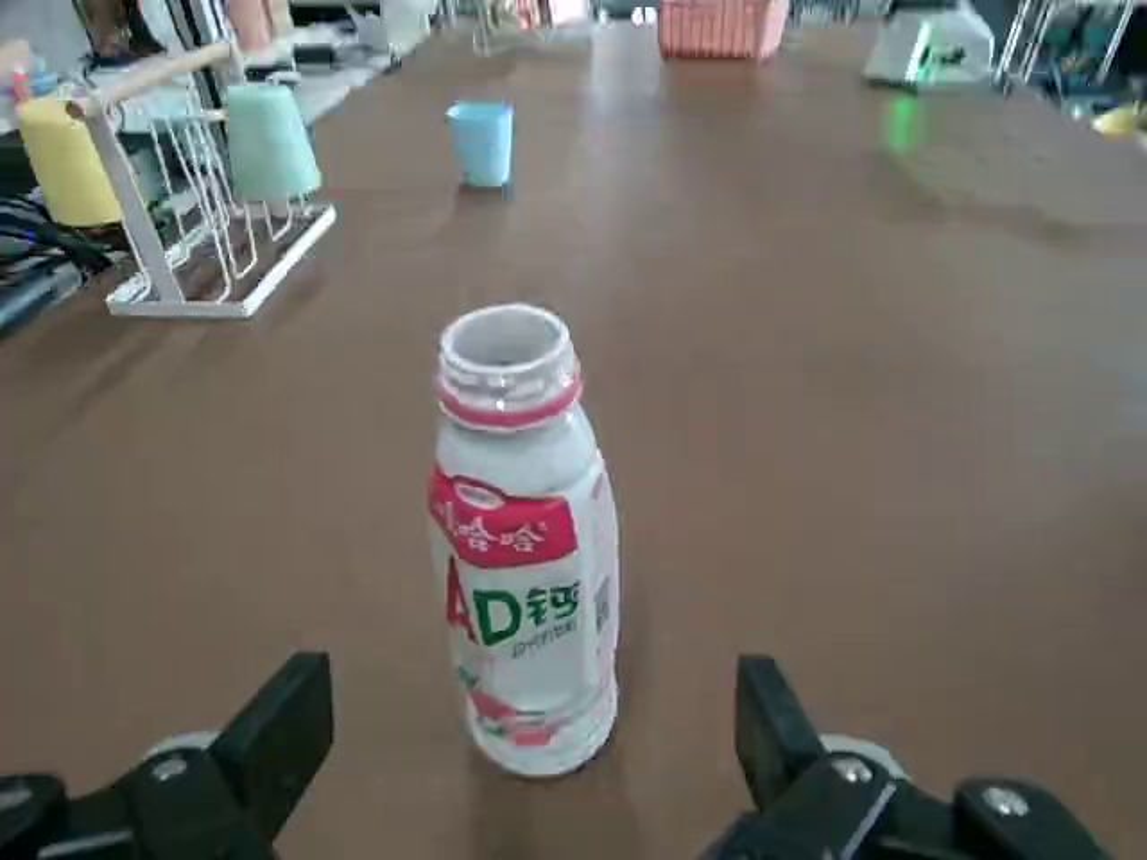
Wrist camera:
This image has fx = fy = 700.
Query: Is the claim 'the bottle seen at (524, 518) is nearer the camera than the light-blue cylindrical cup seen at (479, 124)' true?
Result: yes
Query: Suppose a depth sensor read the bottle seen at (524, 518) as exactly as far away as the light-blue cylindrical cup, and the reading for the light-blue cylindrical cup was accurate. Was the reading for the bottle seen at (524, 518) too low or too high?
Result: too high
